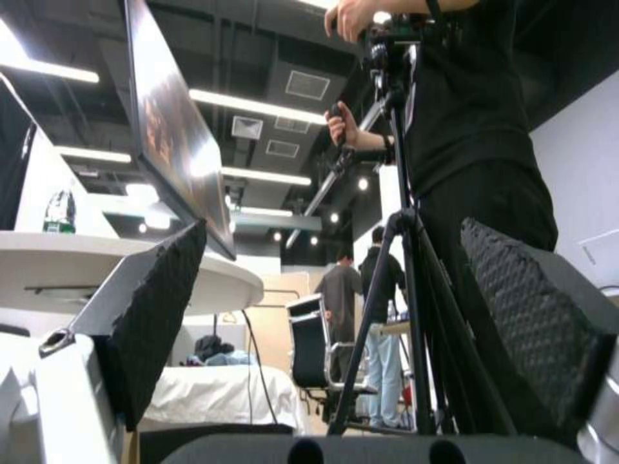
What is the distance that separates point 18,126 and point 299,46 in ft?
11.13

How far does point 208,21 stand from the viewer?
13.389ft

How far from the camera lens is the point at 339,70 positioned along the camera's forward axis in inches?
187.52

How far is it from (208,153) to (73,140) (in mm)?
5470

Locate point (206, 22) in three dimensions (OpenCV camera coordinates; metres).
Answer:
(-1.381, -2.061, 4.096)

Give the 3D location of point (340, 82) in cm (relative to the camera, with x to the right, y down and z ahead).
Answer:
(46.0, -175.5, 491.6)

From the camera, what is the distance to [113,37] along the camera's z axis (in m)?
3.88

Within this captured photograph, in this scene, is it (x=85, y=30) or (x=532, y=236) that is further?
(x=85, y=30)

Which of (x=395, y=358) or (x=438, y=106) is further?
(x=395, y=358)

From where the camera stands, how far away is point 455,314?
2.189 feet

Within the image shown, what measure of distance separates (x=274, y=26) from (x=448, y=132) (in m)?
3.91

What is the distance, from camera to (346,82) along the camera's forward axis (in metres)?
4.91

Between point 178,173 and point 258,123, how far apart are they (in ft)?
16.39

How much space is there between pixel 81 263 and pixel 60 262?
0.109 feet

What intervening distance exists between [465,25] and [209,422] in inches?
68.95

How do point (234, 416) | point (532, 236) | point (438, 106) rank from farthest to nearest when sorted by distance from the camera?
point (234, 416), point (438, 106), point (532, 236)

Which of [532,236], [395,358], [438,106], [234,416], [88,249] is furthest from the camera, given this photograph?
[395,358]

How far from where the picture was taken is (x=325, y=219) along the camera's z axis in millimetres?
7481

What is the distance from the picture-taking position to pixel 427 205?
0.80 metres

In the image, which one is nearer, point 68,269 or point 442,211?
point 68,269

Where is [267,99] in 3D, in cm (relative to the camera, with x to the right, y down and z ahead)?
(-71.9, -163.0, 514.8)

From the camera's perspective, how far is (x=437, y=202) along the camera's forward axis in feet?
2.50

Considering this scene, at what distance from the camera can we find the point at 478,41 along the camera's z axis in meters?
0.74
